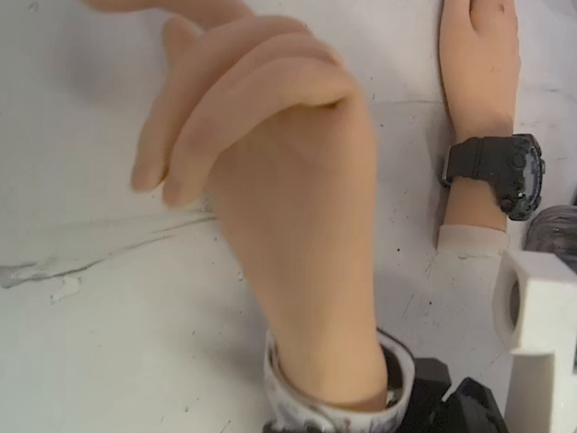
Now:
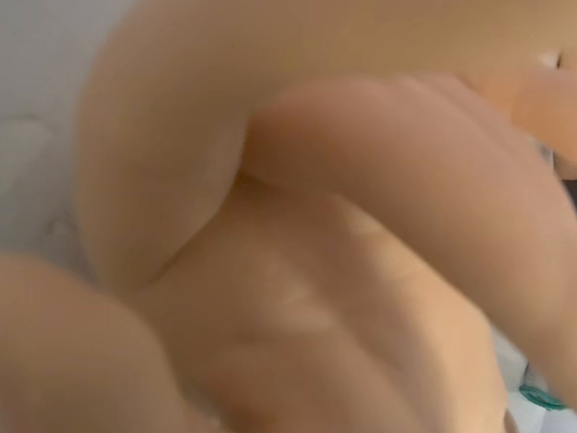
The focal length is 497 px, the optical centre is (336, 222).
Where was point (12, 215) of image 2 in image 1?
out of view
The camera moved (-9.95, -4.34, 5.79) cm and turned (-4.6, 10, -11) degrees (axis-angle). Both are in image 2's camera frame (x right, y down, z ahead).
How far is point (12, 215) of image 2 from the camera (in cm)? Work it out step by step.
Same point in image 1: out of view, so can't triangulate
Depth ≈ 6.4 cm
